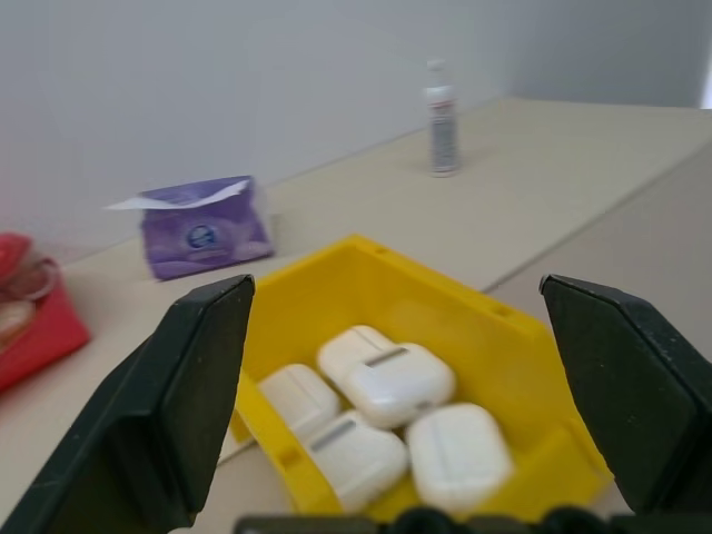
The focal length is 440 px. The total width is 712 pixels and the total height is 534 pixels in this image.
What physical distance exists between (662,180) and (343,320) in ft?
1.224

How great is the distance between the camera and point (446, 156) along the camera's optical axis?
51.9 cm

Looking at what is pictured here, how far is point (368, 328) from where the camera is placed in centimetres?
27.1

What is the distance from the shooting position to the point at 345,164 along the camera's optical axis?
2.094ft

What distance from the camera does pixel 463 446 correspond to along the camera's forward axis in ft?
0.616

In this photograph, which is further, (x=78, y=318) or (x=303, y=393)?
(x=78, y=318)

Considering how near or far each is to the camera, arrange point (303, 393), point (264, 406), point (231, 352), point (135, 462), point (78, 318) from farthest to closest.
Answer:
point (78, 318) → point (303, 393) → point (264, 406) → point (231, 352) → point (135, 462)

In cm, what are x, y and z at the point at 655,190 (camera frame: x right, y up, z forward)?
(28.9, 7.5, 41.7)

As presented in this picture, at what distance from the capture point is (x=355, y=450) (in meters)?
0.197

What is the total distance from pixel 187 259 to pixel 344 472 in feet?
0.914

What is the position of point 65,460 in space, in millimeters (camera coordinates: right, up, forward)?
(-37, -25, 56)

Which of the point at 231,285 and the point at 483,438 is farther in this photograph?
the point at 483,438

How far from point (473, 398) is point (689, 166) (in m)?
0.410

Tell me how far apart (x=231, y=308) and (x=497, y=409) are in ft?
0.520

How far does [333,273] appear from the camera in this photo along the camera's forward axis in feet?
0.868

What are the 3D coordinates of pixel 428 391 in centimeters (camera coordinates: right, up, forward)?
(3.5, -5.9, 21.2)

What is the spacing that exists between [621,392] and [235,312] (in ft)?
0.238

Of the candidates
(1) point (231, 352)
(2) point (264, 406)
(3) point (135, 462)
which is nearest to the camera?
(3) point (135, 462)

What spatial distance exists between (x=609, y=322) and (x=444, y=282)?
135 millimetres

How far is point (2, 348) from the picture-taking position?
285 mm

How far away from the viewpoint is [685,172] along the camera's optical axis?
0.439 metres

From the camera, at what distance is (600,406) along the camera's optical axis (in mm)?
80

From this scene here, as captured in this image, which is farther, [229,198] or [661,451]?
[229,198]
